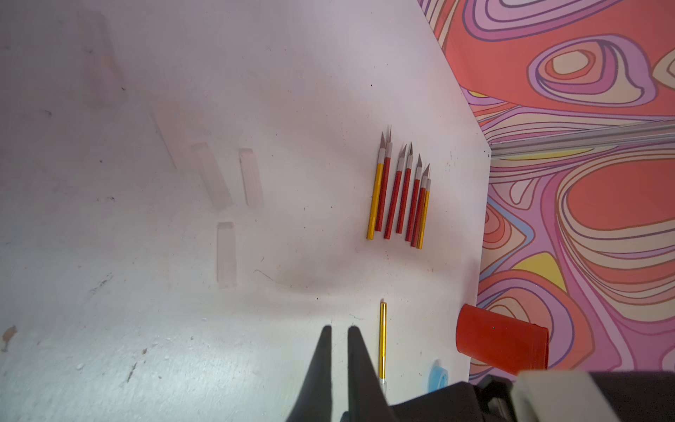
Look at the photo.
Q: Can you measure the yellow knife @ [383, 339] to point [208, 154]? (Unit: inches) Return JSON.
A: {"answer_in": 11.6}
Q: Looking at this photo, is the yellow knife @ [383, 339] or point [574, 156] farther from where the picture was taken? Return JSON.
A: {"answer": "point [574, 156]"}
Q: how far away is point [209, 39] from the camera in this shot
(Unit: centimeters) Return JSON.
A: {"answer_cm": 16.8}
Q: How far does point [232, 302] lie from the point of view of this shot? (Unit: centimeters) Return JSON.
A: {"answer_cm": 18.3}
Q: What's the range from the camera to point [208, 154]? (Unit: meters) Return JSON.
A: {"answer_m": 0.169}
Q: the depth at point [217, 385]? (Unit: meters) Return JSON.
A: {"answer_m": 0.175}
